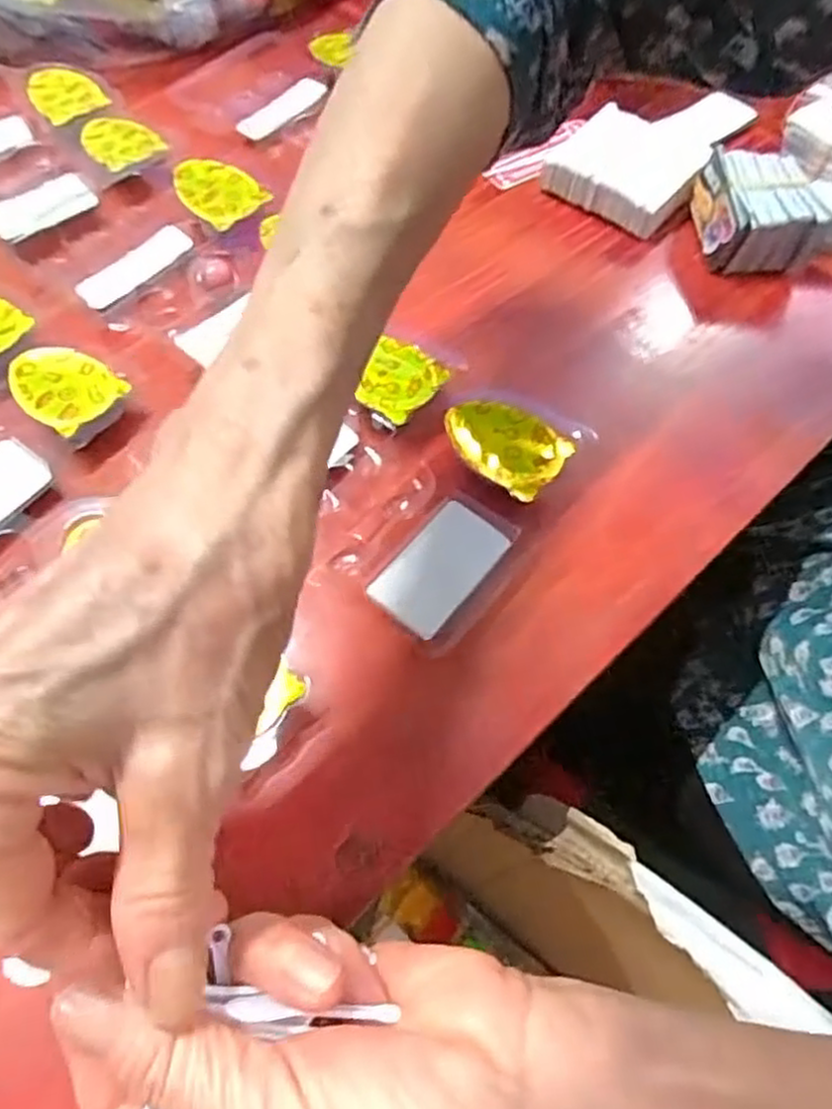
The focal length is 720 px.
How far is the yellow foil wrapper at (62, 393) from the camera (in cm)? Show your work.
Endpoints: (20, 353), (102, 416)
Actual size ≈ 4.7 cm
Apparent size = sqrt((102 - 20)^2 + (416 - 353)^2) = 103 px
Depth = focal length * actual size / apparent size = 720 * 4.7 / 103 = 32.9 cm
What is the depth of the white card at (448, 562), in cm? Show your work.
Endpoints: (484, 516), (395, 621)
Actual size ≈ 5.2 cm
Apparent size = sqrt((484 - 395)^2 + (621 - 516)^2) = 138 px
Depth = focal length * actual size / apparent size = 720 * 5.2 / 138 = 27.1 cm
